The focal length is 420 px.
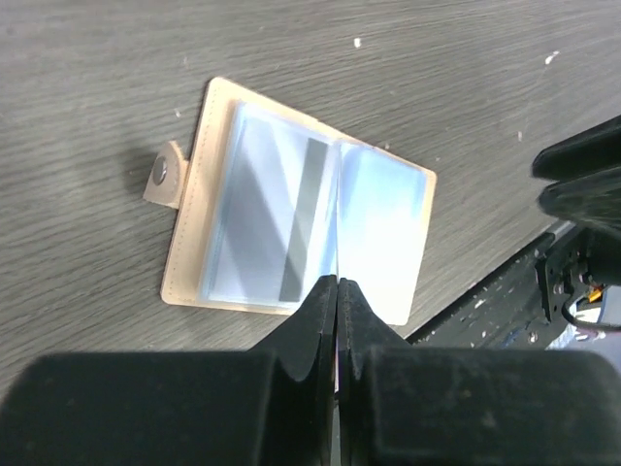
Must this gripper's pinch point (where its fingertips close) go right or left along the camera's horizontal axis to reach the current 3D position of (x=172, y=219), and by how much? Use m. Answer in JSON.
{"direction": "left", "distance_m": 0.069}

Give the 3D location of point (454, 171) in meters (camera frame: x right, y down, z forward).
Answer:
(0.105, -0.045, 0.297)

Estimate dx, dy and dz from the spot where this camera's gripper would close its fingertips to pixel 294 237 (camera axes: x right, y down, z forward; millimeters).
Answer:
(-16, -16, 71)

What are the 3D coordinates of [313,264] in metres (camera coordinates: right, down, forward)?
(0.002, 0.017, 0.228)

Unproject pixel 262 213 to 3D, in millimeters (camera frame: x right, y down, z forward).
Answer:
(-23, -10, 210)

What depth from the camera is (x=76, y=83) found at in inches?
6.50

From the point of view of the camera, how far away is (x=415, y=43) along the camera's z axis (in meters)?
0.27

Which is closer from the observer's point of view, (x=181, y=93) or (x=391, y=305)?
(x=181, y=93)

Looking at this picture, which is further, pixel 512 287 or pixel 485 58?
pixel 512 287

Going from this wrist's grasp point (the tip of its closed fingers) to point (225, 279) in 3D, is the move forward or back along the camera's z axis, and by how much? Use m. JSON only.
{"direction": "forward", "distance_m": 0.050}

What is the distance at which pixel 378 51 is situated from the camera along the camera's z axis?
24.8 cm

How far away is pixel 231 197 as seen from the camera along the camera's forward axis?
202mm

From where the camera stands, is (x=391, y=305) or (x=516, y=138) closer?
(x=391, y=305)

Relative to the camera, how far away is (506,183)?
337 mm

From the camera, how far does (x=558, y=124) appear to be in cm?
38.1

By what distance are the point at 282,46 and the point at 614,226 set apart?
173 mm

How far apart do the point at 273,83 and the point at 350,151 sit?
0.180 ft

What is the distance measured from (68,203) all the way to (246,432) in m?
0.16

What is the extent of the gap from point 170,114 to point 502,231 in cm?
27.4

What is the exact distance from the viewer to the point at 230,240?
0.20m

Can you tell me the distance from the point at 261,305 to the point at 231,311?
1.5cm

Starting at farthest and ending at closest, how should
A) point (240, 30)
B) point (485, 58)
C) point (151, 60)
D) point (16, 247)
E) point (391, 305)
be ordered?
point (485, 58) → point (391, 305) → point (240, 30) → point (151, 60) → point (16, 247)

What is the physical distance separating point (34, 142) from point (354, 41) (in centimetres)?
16.6

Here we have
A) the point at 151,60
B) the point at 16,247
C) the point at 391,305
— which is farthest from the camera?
the point at 391,305

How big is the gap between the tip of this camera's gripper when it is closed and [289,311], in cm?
7.9

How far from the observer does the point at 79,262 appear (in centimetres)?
17.1

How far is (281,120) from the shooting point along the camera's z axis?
21.3 cm
